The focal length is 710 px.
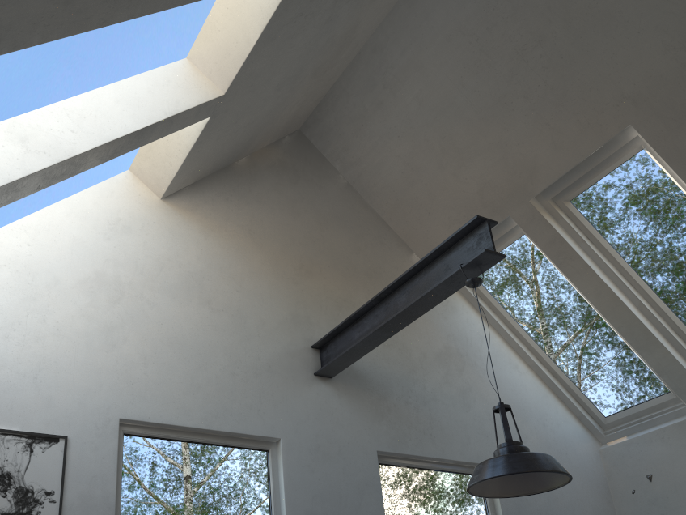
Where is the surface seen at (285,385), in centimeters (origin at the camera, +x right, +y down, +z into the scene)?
(-36, 79, 432)

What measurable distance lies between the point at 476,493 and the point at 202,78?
2483mm

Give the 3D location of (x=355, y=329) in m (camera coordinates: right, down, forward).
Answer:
(0.07, 0.44, 4.31)

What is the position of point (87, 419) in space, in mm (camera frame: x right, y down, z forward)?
(-1332, 834, 3508)

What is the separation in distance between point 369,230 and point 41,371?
9.10 ft

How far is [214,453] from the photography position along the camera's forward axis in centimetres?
391

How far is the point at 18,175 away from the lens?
113 inches

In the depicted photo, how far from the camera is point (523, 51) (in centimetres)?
454

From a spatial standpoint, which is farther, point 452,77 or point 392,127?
point 392,127

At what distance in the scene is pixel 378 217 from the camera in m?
5.63

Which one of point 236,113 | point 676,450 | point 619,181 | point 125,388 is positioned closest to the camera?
point 125,388

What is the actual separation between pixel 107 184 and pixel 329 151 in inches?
74.3

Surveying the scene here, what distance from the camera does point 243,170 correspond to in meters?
5.07

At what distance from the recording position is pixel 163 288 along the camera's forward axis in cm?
419

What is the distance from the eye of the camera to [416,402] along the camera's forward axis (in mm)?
4852

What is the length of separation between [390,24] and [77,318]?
2.80m

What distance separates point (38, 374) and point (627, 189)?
12.4 ft

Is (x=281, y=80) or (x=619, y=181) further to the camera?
(x=619, y=181)

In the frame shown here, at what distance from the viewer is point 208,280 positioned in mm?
4401

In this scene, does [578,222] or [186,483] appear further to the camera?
[578,222]

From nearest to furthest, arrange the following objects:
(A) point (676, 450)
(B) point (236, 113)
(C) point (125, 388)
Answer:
1. (C) point (125, 388)
2. (B) point (236, 113)
3. (A) point (676, 450)

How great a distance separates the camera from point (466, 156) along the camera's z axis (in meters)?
5.05

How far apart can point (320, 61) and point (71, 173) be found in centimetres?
198
